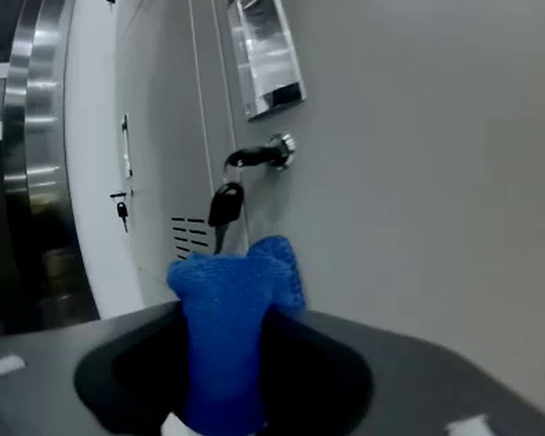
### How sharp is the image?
The image is rather soft and slightly blurry, without much fine detail.

### Which is at a greater distance from the camera, the handle located at (266,44) or the steel column located at (42,127)? Reply in plain English.
I think the steel column.

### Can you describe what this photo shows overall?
A gripper at the bottom of the view holds a bunched blue cloth up against a grey metal cabinet or locker. Keys hang from locks on the cabinet doors, near metal handles. On the left there is a white wall edge and a shiny metal frame around a dark area.

### How far is the cloth located at (225,327) located from pixel (116,289) in millimetres? Reply in plain English.
Best guess: 366 mm.

### How far away does the cloth located at (225,327) sit from the point where this was shot in millimetres? Reply in plain English.
Its depth is about 89 mm.

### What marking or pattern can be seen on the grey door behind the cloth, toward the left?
It has a set of short, dark horizontal slots that look like vents.

